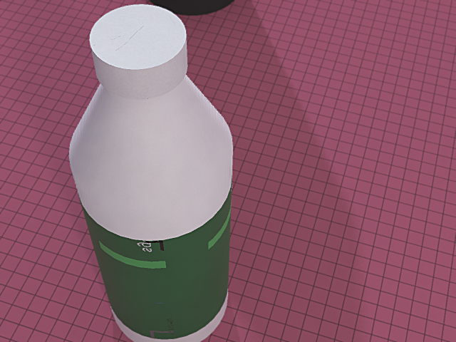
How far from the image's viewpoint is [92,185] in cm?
23.3

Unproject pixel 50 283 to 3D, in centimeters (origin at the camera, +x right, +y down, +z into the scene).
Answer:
(-9.5, 6.0, 35.2)

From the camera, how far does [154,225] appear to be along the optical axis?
0.24 m

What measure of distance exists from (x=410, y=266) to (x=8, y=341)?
0.706ft

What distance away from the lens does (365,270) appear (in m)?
0.36

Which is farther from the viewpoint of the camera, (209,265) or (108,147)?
(209,265)

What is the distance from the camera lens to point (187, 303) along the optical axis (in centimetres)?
29.3

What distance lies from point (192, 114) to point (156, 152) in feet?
0.06

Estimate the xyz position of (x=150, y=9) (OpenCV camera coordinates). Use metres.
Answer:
(-0.025, -0.052, 0.213)

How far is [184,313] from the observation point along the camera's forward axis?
0.30 m

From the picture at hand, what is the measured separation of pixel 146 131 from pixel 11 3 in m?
0.32

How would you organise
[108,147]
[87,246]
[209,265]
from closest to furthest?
[108,147] < [209,265] < [87,246]

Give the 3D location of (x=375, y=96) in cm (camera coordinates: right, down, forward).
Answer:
(9.8, -4.9, 43.8)

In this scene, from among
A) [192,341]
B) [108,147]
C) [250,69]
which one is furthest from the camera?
[250,69]

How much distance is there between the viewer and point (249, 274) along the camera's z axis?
35.7 centimetres

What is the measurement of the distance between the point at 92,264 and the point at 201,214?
13.7cm

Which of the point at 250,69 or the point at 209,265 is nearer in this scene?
the point at 209,265

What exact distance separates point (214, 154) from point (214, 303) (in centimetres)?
10.2

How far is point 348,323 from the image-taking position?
0.34 m

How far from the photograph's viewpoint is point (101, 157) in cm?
22.6

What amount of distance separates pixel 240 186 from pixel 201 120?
16.6cm

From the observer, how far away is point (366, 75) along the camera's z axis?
1.477ft

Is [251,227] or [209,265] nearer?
[209,265]
